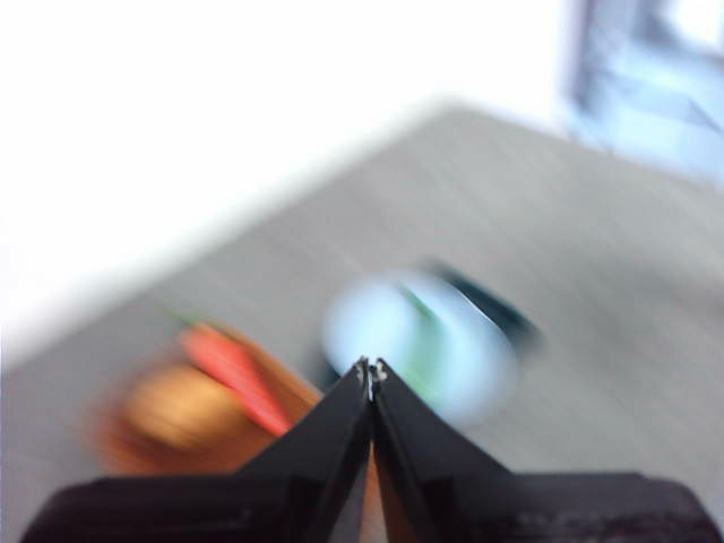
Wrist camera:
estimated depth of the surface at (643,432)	56 cm
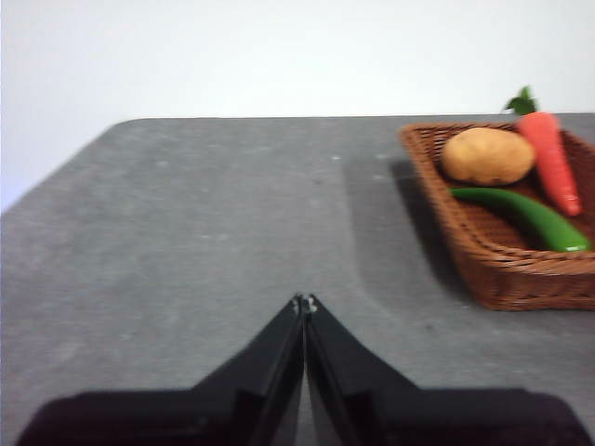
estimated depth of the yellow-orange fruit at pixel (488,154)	44 cm
